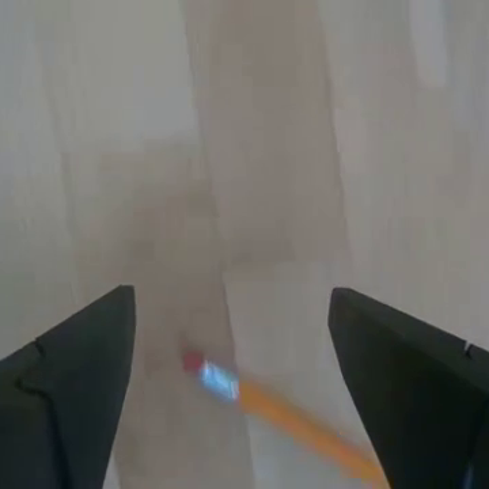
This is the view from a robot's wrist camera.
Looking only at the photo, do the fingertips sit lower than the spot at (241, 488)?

no

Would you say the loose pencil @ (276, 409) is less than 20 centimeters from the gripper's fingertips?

yes

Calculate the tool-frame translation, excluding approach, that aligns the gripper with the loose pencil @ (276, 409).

2.1 centimeters right and 5.3 centimeters down

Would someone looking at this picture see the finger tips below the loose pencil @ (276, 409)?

no

